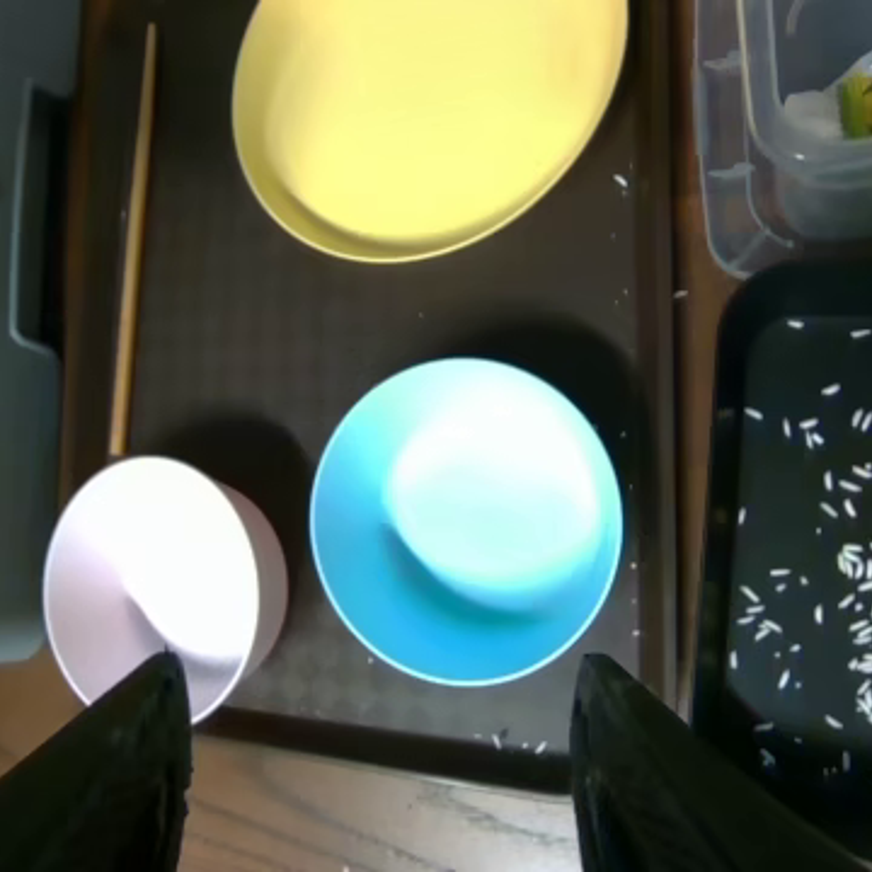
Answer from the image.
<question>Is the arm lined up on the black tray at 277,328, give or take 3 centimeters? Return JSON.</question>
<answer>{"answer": false}</answer>
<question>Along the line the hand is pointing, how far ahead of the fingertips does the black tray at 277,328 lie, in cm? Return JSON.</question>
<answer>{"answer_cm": 30.0}</answer>
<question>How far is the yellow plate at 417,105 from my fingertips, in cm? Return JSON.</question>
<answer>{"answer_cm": 32.6}</answer>
